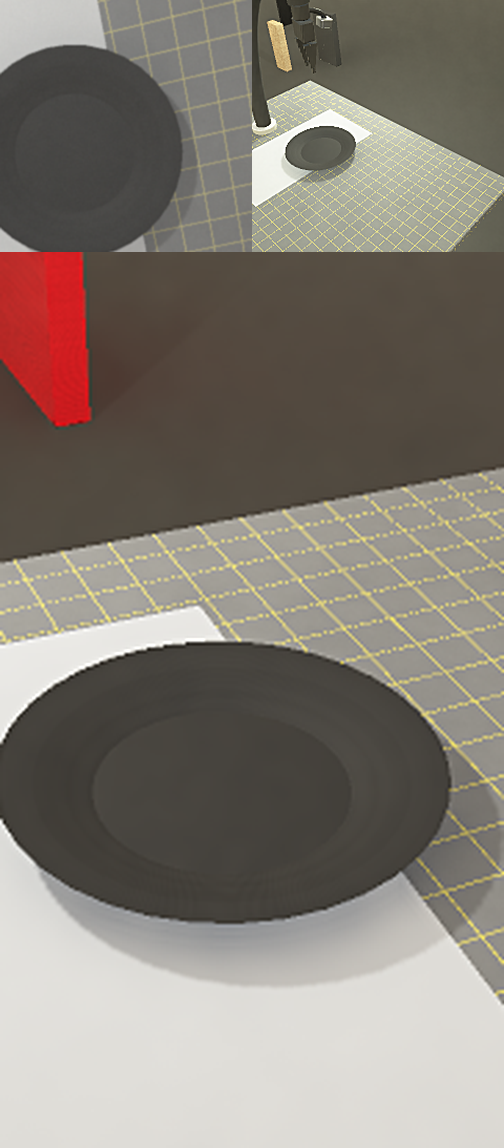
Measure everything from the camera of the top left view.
1. Quick one: depth of the plate at <74, 151> in mm? No need to be exact.
425
2. Any idea how far the plate at <74, 151> is from point <193, 67> in mm? No need to be exact.
164
3. What distance separates point <63, 68> from the camera in mm? No need to be exact.
408
4. How far does the camera sit from point <110, 67> in mm? No need to be exact.
410
5. How far is point <110, 67> from point <27, 53> in mm? No need to be exact.
96
6. Depth reading at point <27, 53> in mm? No need to be exact.
417
7. distance camera point <192, 246>
(Unit: mm) No need to be exact.
449
8. Tell me the distance between point <192, 246> and point <145, 8>. (Unit: mm) No need to be exact.
280
